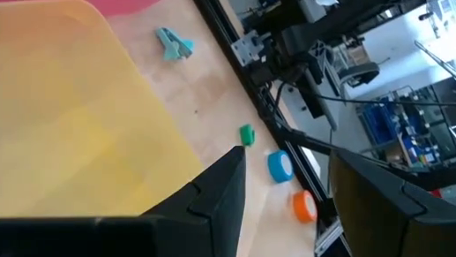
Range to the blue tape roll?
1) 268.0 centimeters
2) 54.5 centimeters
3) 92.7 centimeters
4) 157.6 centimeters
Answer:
2
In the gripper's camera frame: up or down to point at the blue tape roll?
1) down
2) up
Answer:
1
